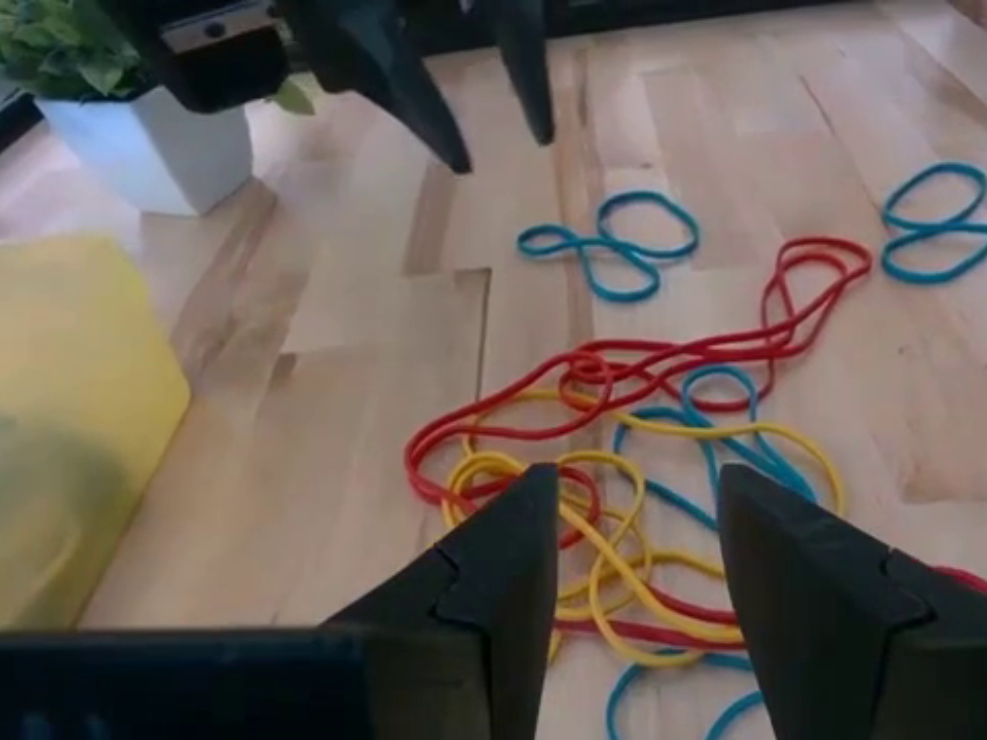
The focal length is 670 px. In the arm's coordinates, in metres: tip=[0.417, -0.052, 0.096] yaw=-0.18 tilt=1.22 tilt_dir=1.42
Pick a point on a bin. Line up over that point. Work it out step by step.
Bin: at (19, 445)
Where the gripper would land: (650, 709)
Offset right in the image ≈ -0.165 m
Offset up in the image ≈ 0.052 m
Image right, in the arm's axes = (cos(yaw), sin(yaw)) = (cos(-0.18), sin(-0.18)) = (0.984, -0.179)
Image up, in the arm's axes = (-sin(yaw), cos(yaw)) = (0.179, 0.984)
Move = offset right × image right + offset up × image up = -0.165 × (0.984, -0.179) + 0.052 × (0.179, 0.984) = (-0.153, 0.081) m
New position = tip + move = (0.417, -0.052) + (-0.153, 0.081) = (0.264, 0.029) m
Length of the move = √((-0.153)² + 0.081²) = 0.173 m
Lined up to begin with (within 0.02 m)? 0.173 ≥ 0.02, so no
